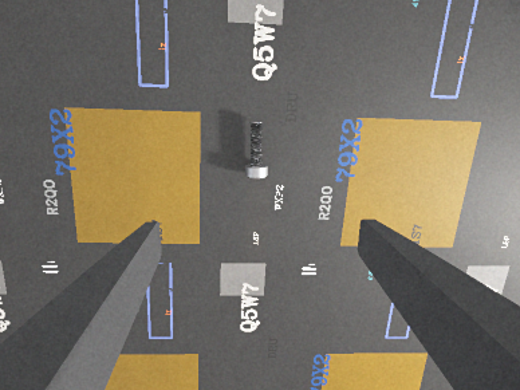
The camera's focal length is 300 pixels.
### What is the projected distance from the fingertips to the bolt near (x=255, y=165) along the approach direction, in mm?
100

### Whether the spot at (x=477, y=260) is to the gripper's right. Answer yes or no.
Yes.

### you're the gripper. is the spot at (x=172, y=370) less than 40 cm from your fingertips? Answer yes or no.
Yes.

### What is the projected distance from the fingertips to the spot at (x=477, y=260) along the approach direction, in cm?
11.7

